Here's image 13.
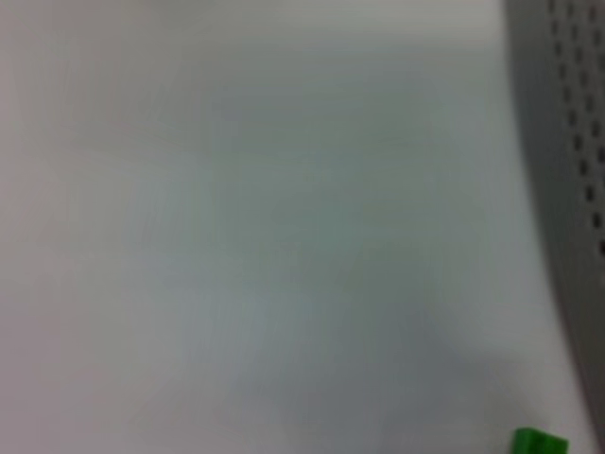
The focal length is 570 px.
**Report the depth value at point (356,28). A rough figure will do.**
The z-distance from the camera to point (356,28) is 266 mm.

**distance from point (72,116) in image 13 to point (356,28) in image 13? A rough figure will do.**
In the real scene, point (72,116) in image 13 and point (356,28) in image 13 are separated by 131 mm, point to point.

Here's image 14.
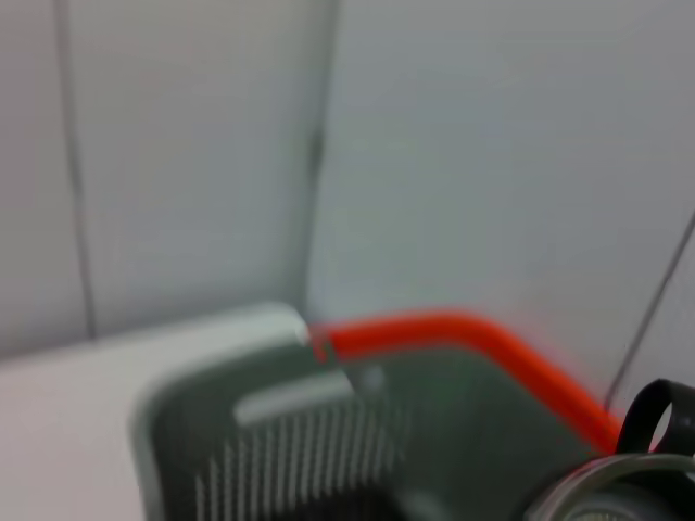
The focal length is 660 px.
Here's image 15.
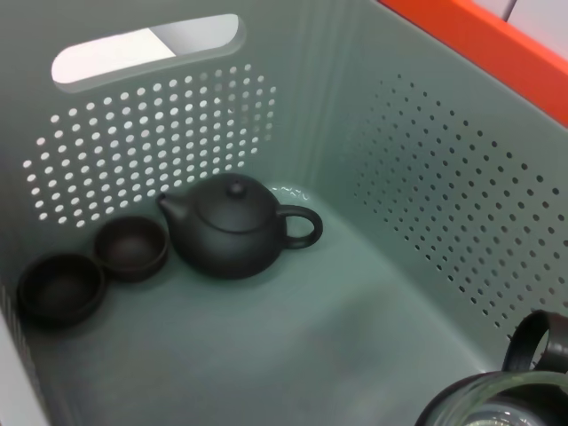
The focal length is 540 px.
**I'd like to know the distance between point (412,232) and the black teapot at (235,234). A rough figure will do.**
Between point (412,232) and the black teapot at (235,234), the distance is 123 mm.

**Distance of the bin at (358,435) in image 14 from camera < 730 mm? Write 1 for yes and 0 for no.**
1

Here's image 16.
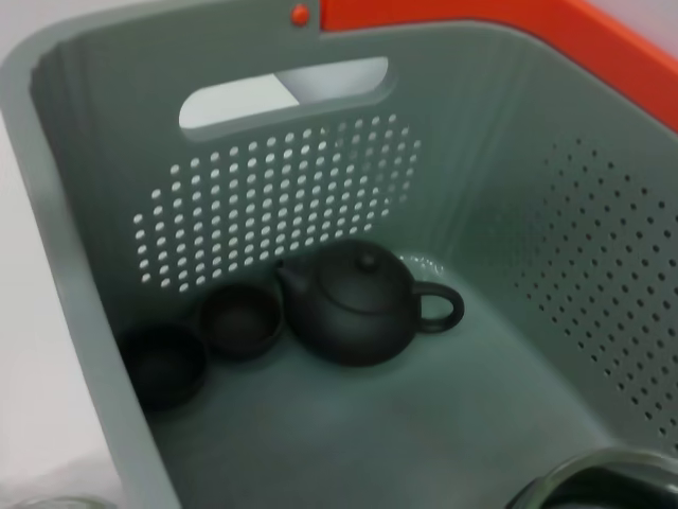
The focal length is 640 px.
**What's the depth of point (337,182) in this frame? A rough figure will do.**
Point (337,182) lies at roughly 360 mm from the camera.

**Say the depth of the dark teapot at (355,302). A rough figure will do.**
The camera's distance to the dark teapot at (355,302) comes out to 351 mm.

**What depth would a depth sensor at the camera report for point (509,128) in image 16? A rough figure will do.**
Point (509,128) in image 16 sits 352 mm from the camera.

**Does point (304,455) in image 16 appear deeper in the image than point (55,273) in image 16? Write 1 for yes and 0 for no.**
1

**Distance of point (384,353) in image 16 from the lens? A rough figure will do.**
The photo places point (384,353) in image 16 at a depth of 364 mm.

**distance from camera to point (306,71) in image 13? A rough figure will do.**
The photo places point (306,71) in image 13 at a depth of 256 mm.

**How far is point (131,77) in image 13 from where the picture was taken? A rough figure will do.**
The camera depth at point (131,77) in image 13 is 242 mm.

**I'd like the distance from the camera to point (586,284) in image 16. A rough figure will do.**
Looking through the camera, point (586,284) in image 16 is about 350 mm away.

